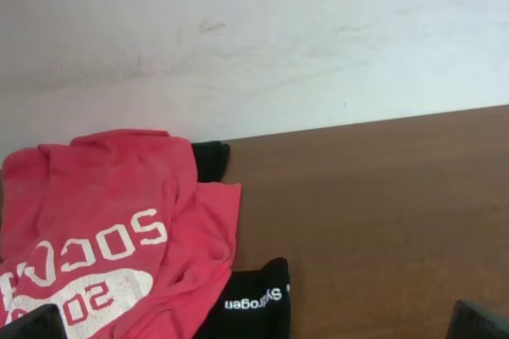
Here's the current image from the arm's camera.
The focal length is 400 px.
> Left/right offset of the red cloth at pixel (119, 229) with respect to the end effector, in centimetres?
13.7 centimetres left
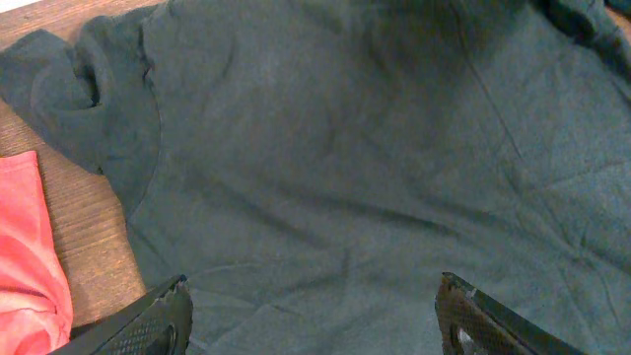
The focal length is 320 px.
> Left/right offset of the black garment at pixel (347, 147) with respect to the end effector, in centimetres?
2.9 centimetres right
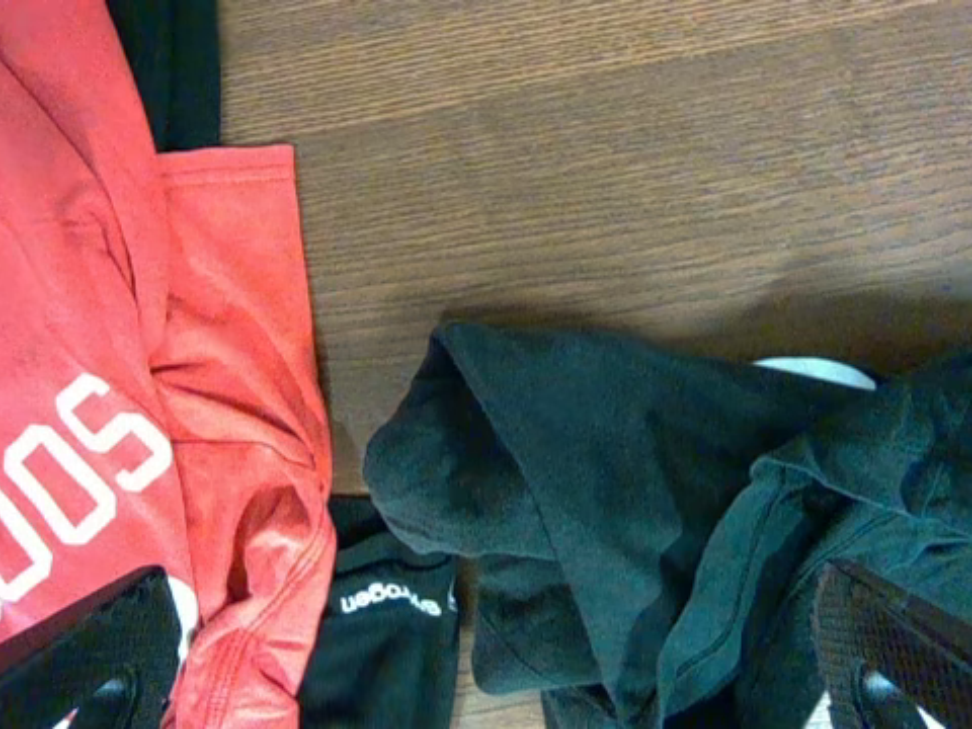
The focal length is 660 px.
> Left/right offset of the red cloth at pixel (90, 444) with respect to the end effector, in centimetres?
17.2 centimetres left
